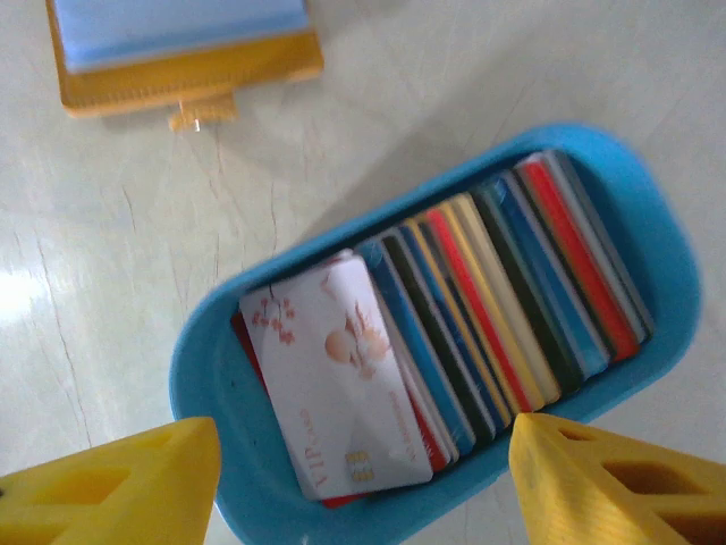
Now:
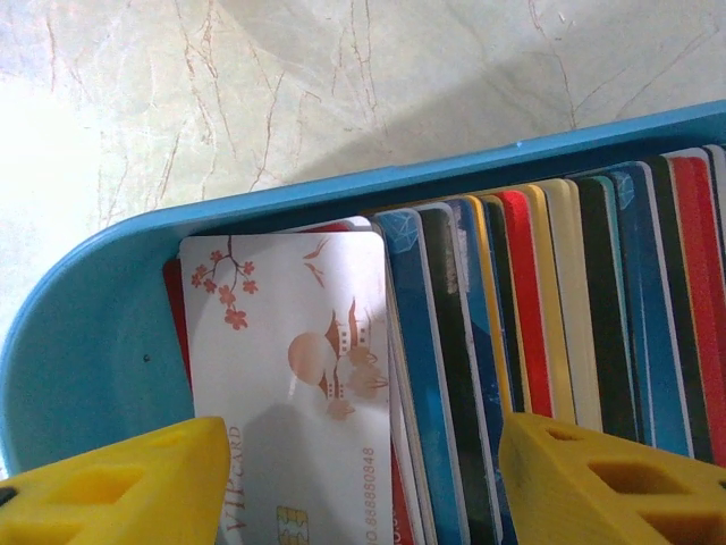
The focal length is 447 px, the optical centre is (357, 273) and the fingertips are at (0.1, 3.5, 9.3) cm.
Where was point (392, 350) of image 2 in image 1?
[387, 324]
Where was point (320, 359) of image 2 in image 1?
[346, 345]
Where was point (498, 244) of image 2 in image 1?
[434, 246]
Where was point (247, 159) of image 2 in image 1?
[265, 239]
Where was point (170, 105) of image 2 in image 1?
[208, 219]
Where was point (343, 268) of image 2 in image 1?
[344, 284]
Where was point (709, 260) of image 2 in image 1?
[567, 224]
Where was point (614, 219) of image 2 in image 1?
[497, 211]
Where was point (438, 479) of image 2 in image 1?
[441, 399]
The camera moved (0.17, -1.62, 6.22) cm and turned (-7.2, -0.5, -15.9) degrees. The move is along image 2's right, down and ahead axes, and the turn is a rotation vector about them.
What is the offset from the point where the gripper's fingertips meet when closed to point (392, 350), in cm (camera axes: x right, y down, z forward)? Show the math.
Match in image 1: (387, 324)
Lens distortion: small
With the camera's turn undone = (387, 324) rotated by (7.2, 0.5, 15.9) degrees = (383, 275)
Disparity in y = 275 - 350 = -75 px
Pixels from centre = 275 - 273 = 2 px
Depth = (focal length · move down - pixels from centre · move ahead) / disparity = (447 · (-1.62) - 2 · 6.22) / (-75) = (-724.14 - 12.44) / (-75) = -736.58 / (-75) = 9.8 cm
Right of the camera = (x - centre x) · depth / focal length = (392 - 357) · 9.8 / 447 = 0.8 cm
Down from the camera = (y - centre y) · depth / focal length = (350 - 273) · 9.8 / 447 = 1.7 cm
From the fingertips = (right, down, depth) - fingertips = (0.8, 1.7, 9.8) - (0.1, 3.5, 9.3) = (0.7, -1.8, 0.5) cm
Between the fingers? maybe
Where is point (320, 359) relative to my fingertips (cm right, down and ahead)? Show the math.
Match in image 1: (346, 345)
Lens distortion: small
With the camera's turn undone = (346, 345) rotated by (7.2, 0.5, 15.9) degrees = (339, 284)
Disparity in y = 284 - 359 = -75 px
Pixels from centre = 284 - 273 = 11 px
Depth = (focal length · move down - pixels from centre · move ahead) / disparity = (447 · (-1.62) - 11 · 6.22) / (-75) = (-724.14 - 68.42) / (-75) = -792.56 / (-75) = 10.6 cm
Right of the camera = (x - centre x) · depth / focal length = (320 - 357) · 10.6 / 447 = -0.9 cm
Down from the camera = (y - centre y) · depth / focal length = (359 - 273) · 10.6 / 447 = 2.0 cm
From the fingertips = (right, down, depth) - fingertips = (-0.9, 2.0, 10.6) - (0.1, 3.5, 9.3) = (-1.0, -1.5, 1.3) cm
Between the fingers? no
